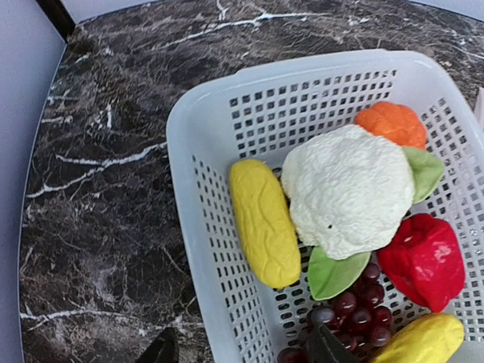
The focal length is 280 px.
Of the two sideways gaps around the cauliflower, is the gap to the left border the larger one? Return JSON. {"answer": "yes"}
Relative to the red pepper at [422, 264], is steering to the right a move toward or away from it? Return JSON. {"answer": "toward"}
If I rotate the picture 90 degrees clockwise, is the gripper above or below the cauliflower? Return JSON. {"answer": "above"}
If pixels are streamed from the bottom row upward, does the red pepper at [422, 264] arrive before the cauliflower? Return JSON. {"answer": "yes"}
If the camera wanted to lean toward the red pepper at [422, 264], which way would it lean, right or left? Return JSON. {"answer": "right"}
